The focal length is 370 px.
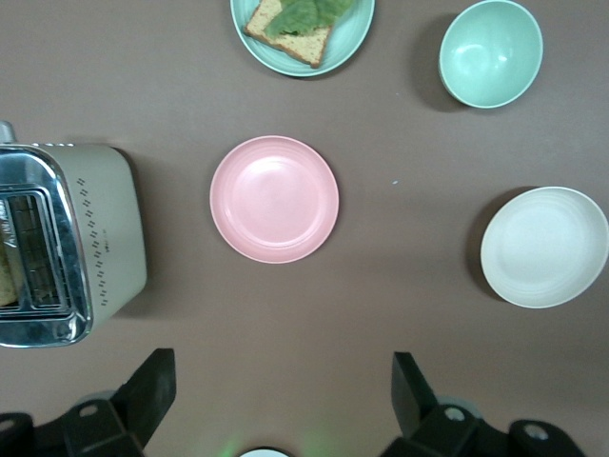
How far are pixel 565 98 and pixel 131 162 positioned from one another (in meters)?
0.671

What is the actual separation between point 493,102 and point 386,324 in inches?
15.03

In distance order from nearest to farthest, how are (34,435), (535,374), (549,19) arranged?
(34,435) < (549,19) < (535,374)

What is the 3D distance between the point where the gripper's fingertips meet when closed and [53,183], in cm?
39.3

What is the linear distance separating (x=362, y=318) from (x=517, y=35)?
478mm

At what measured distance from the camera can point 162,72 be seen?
1.807ft

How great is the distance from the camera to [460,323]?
62.8cm

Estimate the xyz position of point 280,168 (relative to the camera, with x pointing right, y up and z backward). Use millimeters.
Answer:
(-43, 100, -580)

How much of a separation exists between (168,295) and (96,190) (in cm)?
22.9

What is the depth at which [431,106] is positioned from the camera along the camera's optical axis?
553 mm

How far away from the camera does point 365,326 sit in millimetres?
633

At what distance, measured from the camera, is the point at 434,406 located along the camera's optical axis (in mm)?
114

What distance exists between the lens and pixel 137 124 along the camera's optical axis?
56.9 centimetres

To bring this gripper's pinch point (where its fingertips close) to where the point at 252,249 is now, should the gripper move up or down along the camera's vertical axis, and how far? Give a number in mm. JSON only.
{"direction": "up", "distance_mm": 34}

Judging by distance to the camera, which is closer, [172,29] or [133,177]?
[172,29]

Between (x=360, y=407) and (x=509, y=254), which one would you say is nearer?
(x=509, y=254)

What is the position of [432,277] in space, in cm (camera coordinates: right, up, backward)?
(20.7, -7.5, -61.1)

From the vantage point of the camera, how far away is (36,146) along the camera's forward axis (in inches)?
16.69

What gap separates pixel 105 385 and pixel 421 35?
2.601 feet

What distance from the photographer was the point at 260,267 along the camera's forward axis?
0.617 m

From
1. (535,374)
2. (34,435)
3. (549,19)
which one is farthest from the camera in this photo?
(535,374)

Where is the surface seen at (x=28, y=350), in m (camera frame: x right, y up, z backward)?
(-0.504, -0.213, -0.659)

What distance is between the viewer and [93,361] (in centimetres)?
66.2

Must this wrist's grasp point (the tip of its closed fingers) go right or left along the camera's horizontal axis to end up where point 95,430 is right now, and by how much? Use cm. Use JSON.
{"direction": "left", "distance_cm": 4.5}

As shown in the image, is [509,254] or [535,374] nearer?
[509,254]

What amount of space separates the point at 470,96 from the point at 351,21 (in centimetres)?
20.2

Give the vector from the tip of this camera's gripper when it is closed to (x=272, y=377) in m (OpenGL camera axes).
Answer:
(-0.052, -0.198, -0.496)
